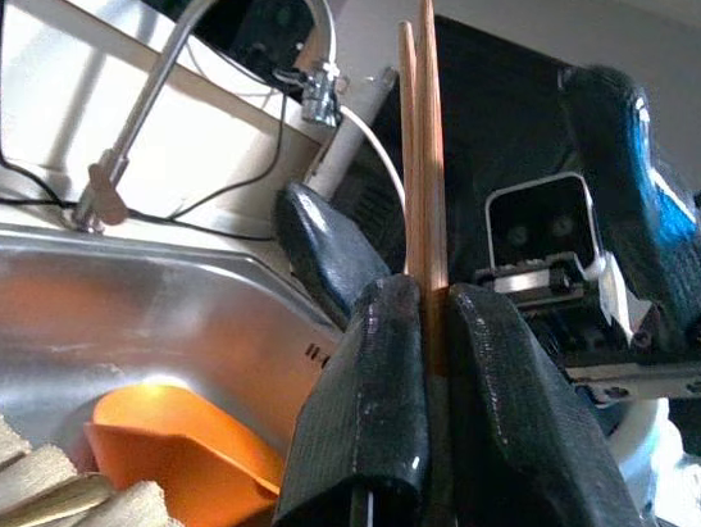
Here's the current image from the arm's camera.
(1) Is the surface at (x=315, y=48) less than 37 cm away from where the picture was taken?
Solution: Nope
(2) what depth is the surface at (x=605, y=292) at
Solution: Roughly 15.2 cm
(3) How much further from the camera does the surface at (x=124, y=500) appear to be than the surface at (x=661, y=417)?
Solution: Roughly 7.8 cm
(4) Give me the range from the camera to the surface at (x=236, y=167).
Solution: Roughly 78.4 cm
